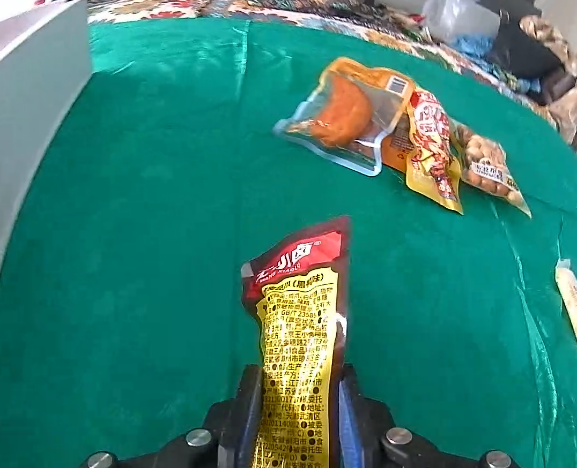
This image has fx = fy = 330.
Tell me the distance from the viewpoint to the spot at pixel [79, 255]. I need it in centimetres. 16.1
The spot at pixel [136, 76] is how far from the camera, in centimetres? 28.8
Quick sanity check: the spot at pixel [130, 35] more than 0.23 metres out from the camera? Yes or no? Yes
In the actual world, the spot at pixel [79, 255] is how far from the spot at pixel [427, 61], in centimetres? 60.9
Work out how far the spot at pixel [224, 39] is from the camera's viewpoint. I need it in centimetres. 37.6
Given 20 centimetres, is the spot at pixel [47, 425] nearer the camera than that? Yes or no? Yes
